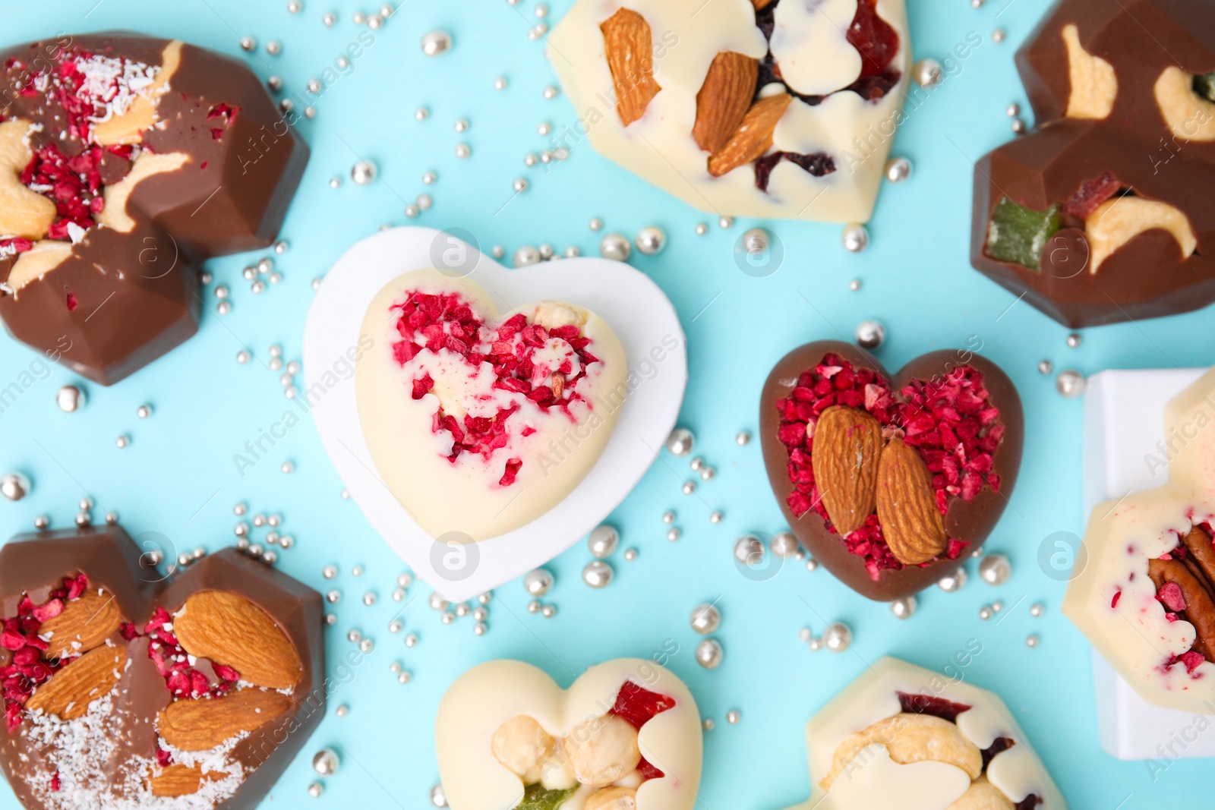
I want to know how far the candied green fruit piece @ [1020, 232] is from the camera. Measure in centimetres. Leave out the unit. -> 24.6
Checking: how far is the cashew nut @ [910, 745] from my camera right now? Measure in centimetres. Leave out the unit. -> 23.5
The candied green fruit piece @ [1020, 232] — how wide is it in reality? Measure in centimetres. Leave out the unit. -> 1.9
